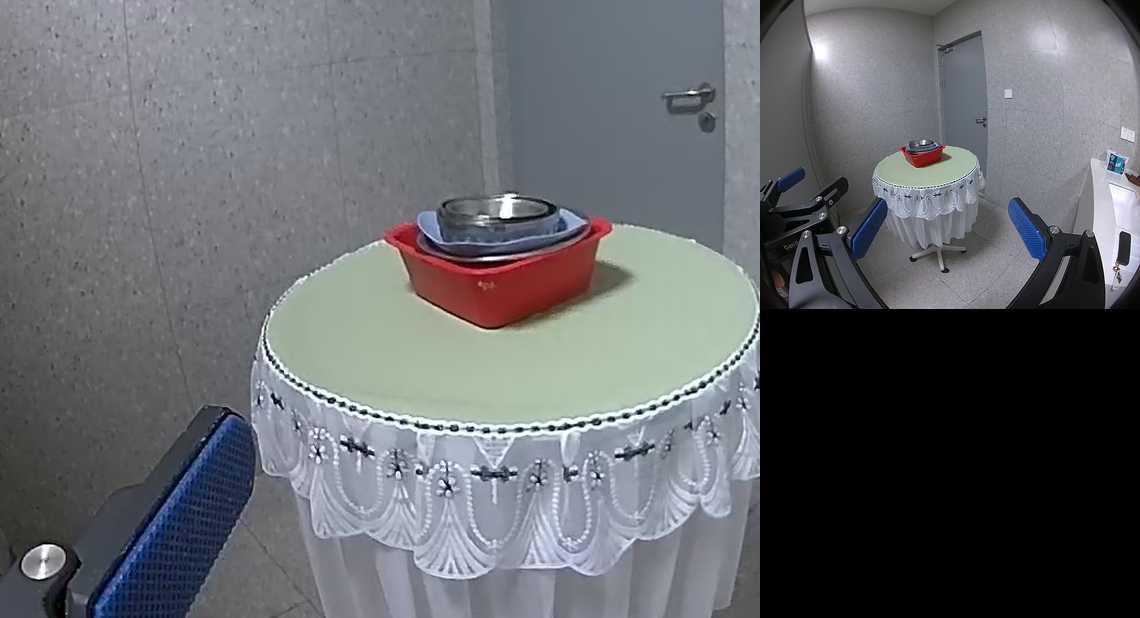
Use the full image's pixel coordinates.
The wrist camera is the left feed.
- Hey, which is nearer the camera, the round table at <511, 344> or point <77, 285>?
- the round table at <511, 344>
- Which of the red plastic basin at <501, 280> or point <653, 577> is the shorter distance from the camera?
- point <653, 577>
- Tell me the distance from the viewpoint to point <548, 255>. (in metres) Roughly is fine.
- around 0.66 m
